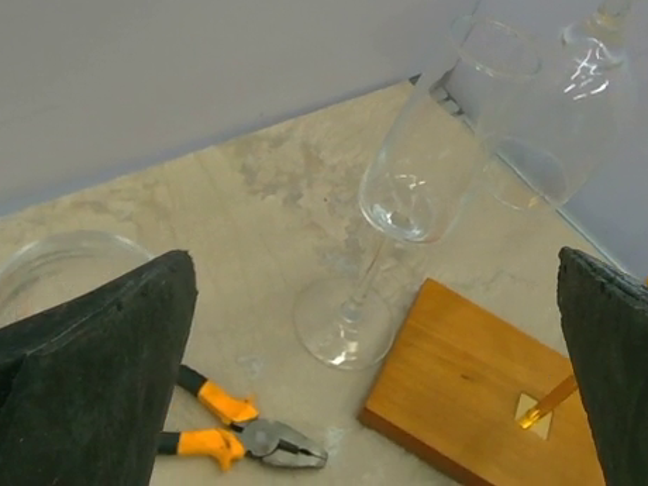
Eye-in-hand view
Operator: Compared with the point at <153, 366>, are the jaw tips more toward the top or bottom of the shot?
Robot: top
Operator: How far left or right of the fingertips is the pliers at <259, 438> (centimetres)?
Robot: 6.9 centimetres to the left
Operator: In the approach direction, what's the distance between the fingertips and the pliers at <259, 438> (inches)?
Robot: 1.6 inches
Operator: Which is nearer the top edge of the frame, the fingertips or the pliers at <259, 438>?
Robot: the fingertips
